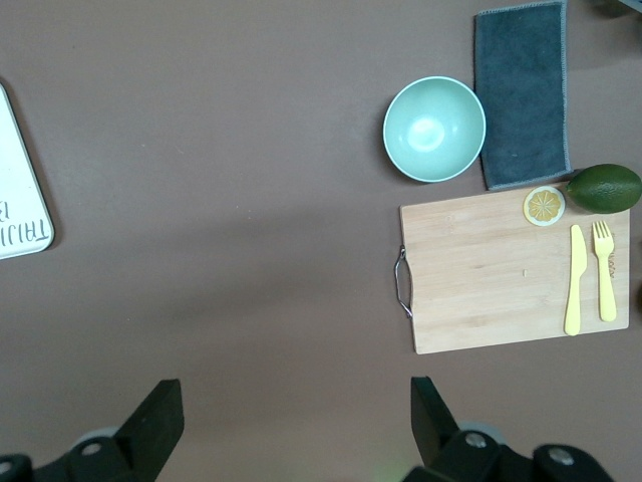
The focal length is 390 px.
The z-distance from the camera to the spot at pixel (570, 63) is 532 millimeters.
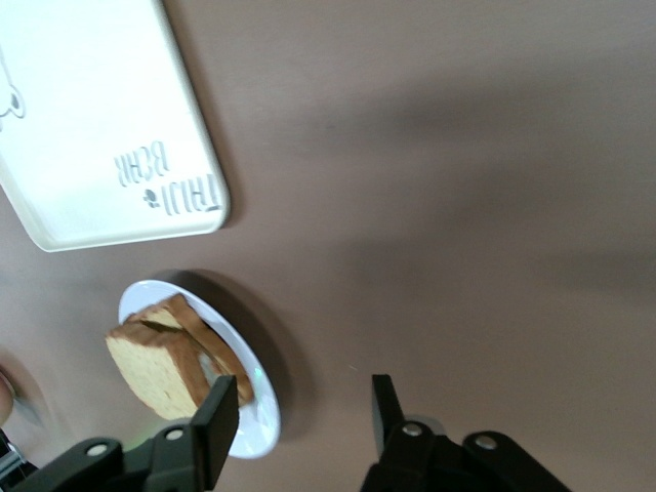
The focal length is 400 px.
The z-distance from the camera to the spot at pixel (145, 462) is 107 millimeters.
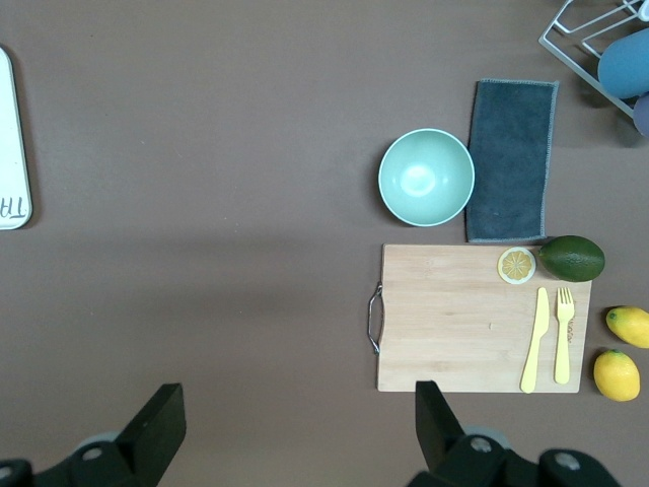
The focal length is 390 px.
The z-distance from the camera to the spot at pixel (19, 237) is 589 millimeters.
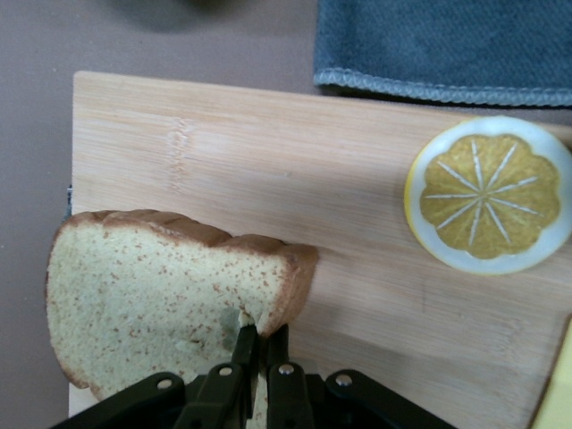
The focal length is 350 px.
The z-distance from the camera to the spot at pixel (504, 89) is 129 millimeters.
